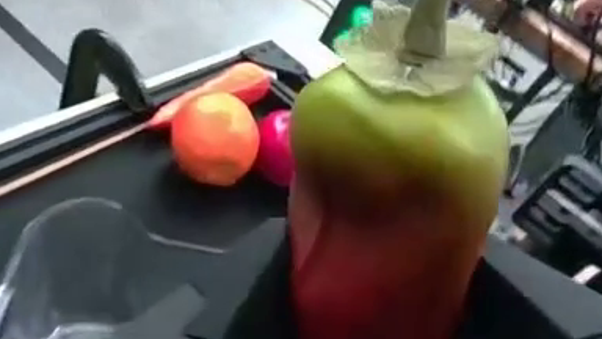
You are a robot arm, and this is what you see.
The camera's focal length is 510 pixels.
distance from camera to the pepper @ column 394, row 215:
7.3 cm
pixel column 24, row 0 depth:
182.0 cm
